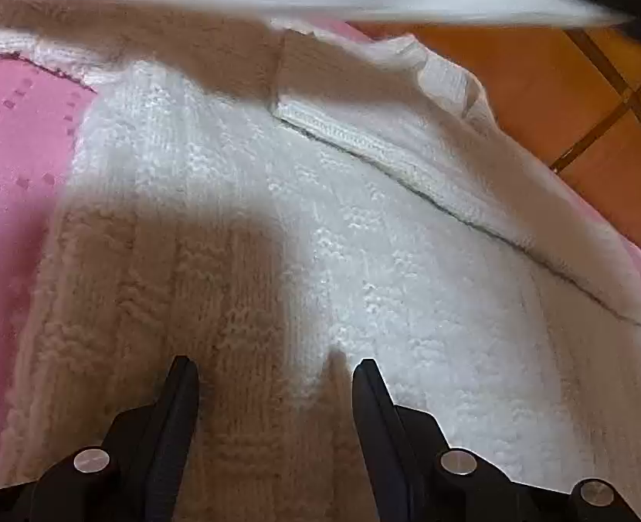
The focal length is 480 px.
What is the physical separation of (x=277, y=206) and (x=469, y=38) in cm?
42.5

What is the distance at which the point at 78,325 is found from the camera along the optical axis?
0.355 ft

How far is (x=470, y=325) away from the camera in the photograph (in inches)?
7.92

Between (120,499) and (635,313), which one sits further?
(635,313)

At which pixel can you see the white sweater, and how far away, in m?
(276,281), 0.155 m

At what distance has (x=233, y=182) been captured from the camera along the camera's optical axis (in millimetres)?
169

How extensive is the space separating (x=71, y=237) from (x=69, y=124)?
52 millimetres

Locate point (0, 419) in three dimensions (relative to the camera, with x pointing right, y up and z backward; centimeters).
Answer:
(-7.2, -3.7, -8.6)

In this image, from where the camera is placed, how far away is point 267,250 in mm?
160

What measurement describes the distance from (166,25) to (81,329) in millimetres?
156

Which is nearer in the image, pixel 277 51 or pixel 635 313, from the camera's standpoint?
pixel 277 51

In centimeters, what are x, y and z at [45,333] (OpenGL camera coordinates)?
(-6.7, -1.8, -10.2)

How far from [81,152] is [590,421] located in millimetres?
266

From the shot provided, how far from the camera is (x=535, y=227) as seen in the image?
11.22 inches

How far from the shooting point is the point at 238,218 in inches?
6.33

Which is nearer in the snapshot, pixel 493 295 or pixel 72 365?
pixel 72 365

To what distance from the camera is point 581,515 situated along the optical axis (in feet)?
0.211

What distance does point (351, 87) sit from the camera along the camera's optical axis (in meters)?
0.249
